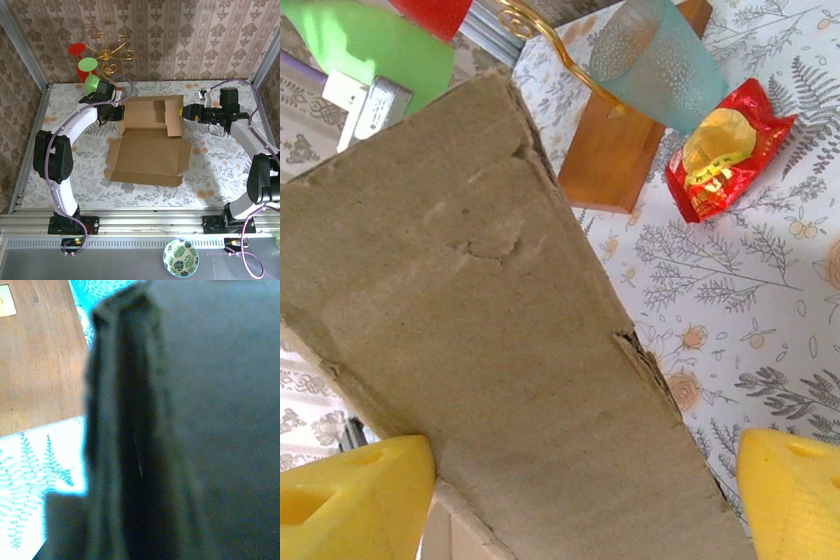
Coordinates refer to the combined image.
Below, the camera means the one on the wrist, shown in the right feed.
By how much should the gripper move forward to bring its tips level with the pale blue-green cup at (658,66)?
a) 60 cm b) 41 cm c) 28 cm
Answer:
c)
Which way should I jog the tool to line it up with the pale blue-green cup at (658,66), left or right?
a) right b) left
Answer:
a)
